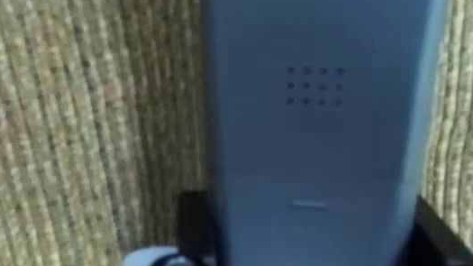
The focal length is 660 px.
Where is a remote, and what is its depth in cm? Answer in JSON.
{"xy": [310, 80], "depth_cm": 12.0}
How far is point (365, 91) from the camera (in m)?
0.120
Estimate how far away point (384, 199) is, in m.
0.132
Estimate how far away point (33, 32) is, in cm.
13.5
